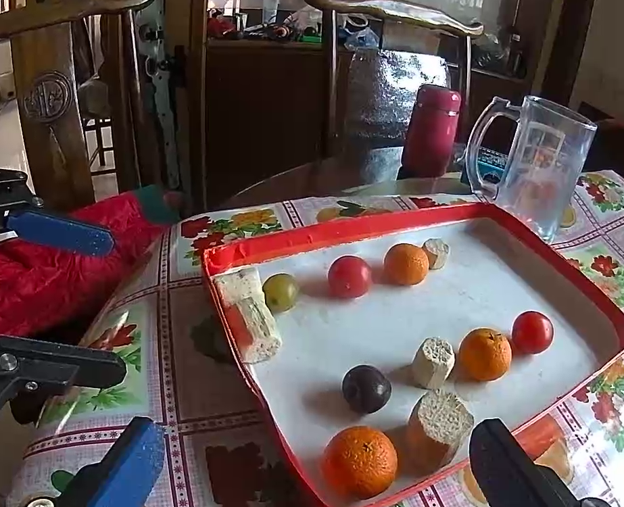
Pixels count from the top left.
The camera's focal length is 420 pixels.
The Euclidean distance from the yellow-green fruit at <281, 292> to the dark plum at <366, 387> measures 0.089 m.
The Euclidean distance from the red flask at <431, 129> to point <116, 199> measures 0.577 m.
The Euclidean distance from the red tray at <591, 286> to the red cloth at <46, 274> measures 0.708 m.
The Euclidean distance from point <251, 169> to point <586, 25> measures 1.529 m.
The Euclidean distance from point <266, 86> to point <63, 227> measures 1.093 m.
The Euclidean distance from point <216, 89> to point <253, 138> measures 0.199 m.
